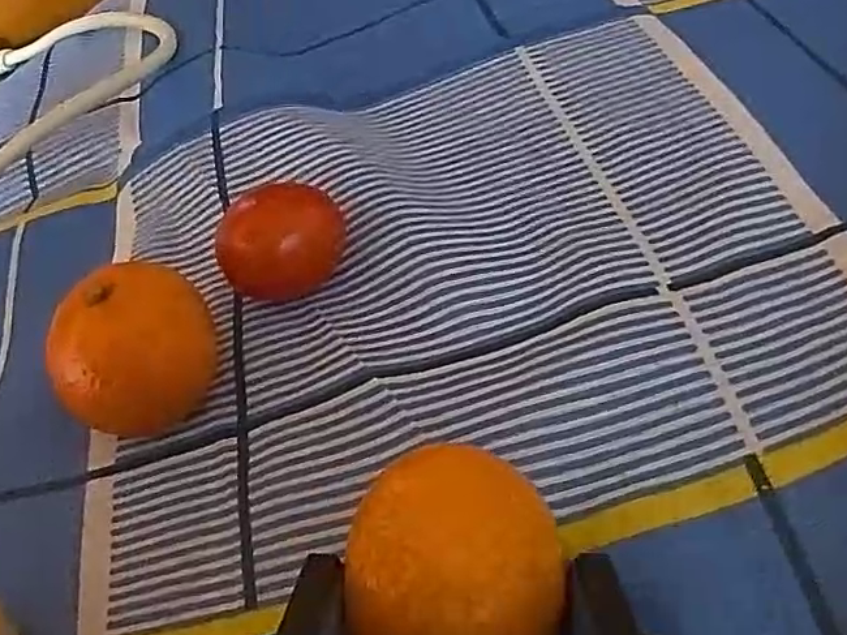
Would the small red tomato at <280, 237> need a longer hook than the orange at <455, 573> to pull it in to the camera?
yes

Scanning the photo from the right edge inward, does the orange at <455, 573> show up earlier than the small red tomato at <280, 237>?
yes

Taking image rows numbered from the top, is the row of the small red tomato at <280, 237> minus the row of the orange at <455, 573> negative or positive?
negative

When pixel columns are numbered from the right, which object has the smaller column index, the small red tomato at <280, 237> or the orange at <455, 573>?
the orange

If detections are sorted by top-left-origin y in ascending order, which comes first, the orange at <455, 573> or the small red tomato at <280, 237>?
the small red tomato

